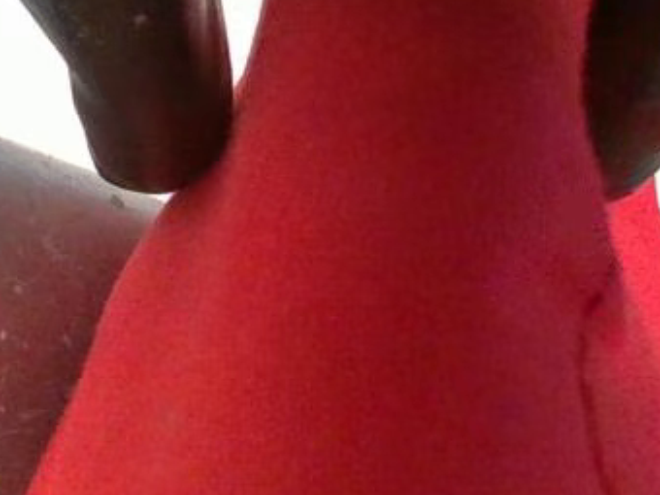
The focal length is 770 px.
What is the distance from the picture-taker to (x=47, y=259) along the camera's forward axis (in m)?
0.127

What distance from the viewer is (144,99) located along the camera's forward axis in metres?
0.068

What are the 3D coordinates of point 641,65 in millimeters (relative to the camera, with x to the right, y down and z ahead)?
(27, -16, 65)

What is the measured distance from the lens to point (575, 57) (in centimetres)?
6.6

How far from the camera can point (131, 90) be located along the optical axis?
0.067 metres

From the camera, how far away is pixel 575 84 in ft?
0.218

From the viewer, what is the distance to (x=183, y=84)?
68 mm

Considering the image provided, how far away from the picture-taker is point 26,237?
12.4 centimetres

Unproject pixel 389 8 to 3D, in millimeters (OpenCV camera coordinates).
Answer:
(5, -21, 65)

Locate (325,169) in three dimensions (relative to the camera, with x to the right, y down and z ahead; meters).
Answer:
(0.000, -0.007, 0.064)

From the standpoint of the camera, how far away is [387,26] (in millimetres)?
65

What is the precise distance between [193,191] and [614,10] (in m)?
0.046

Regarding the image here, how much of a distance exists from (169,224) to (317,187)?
0.092 feet

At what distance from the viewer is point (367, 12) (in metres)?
0.066
